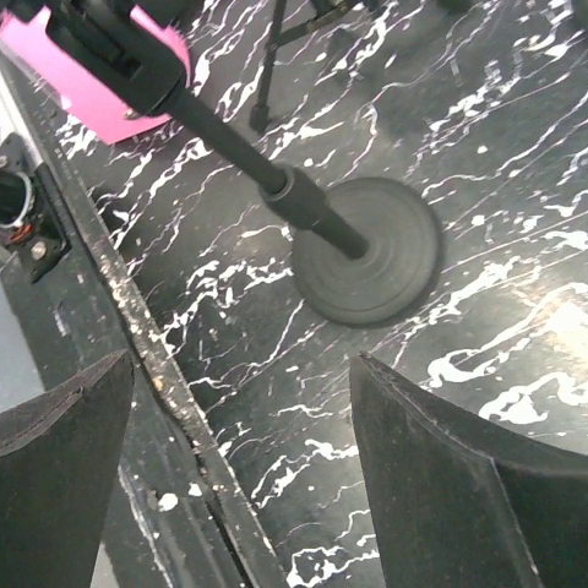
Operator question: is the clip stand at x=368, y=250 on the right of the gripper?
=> Yep
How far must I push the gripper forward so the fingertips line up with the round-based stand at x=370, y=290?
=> 14.1 cm
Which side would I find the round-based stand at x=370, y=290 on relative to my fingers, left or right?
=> Right
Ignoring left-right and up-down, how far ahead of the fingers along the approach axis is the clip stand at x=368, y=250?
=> 16.2 cm
